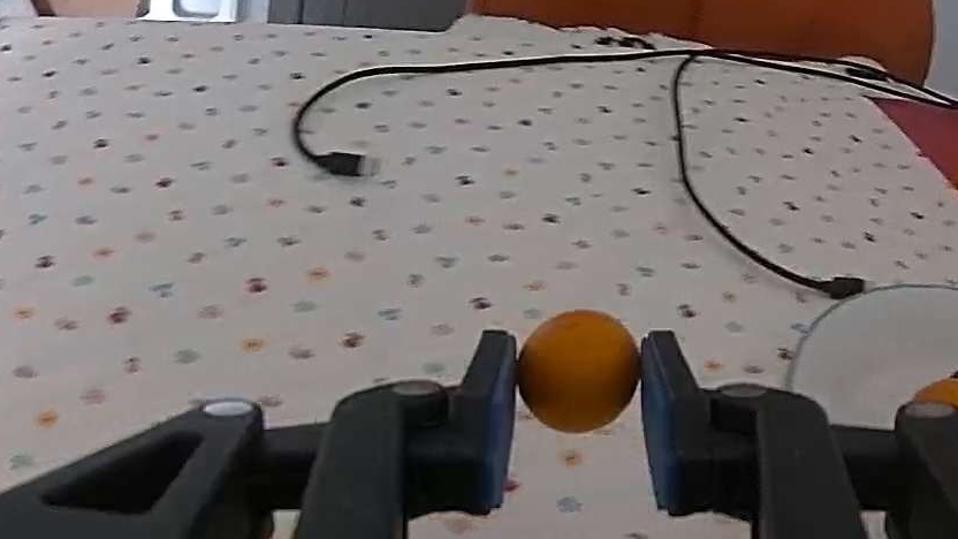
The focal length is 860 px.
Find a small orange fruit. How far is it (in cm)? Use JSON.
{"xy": [577, 369], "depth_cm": 13.2}
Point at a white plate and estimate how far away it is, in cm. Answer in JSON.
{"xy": [871, 348], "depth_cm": 32.6}
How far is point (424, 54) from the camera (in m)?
0.519
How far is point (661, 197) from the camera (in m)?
0.434
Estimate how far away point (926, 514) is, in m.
0.081
